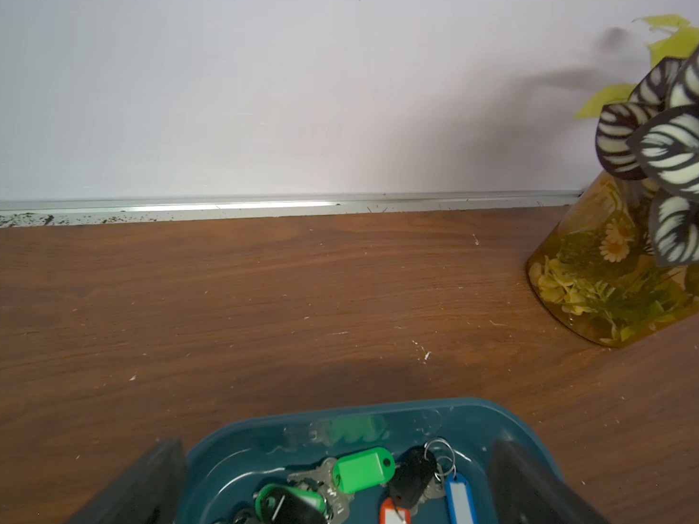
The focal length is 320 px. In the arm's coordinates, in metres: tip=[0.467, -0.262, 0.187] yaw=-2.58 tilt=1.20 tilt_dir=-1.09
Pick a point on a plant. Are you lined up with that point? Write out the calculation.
Plant: at (603, 291)
Going straight down, the gripper lands at: (283, 514)
Gap right in the image ≈ 0.316 m
Gap up in the image ≈ 0.178 m
Image right, in the arm's axes = (cos(yaw), sin(yaw)) = (cos(-2.58), sin(-2.58)) = (-0.846, -0.533)
Image up, in the arm's axes = (-sin(yaw), cos(yaw)) = (0.533, -0.846)
Move = gap right * image right + gap up * image up = 0.316 * (-0.846, -0.533) + 0.178 * (0.533, -0.846) = (-0.172, -0.319) m
Goal = tip + move = (0.467, -0.262) + (-0.172, -0.319) = (0.295, -0.581) m
Distance to move = sqrt((-0.172)^2 + (-0.319)^2) = 0.362 m
Lined up (within 0.02 m)? 0.362 >= 0.02, so no
